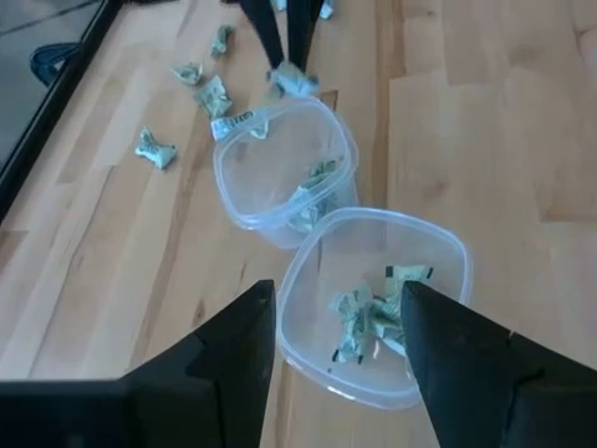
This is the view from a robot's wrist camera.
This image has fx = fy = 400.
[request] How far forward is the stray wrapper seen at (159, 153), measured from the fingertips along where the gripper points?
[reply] 272 millimeters.
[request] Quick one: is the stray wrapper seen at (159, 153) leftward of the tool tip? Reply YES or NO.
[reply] YES.
